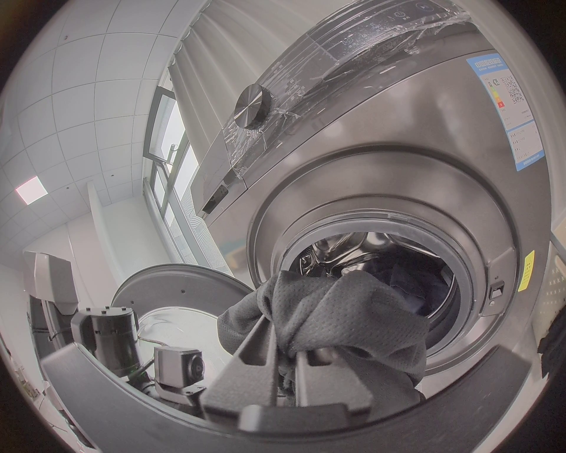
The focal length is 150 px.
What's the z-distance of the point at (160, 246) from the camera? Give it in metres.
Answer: 2.935m.
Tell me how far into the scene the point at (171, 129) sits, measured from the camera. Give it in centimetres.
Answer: 173.5cm.
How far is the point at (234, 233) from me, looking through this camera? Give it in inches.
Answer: 11.7in.
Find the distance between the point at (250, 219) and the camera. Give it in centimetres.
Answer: 25.4cm.
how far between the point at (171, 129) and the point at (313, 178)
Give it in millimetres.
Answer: 2713mm.
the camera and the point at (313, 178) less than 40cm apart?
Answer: Yes.
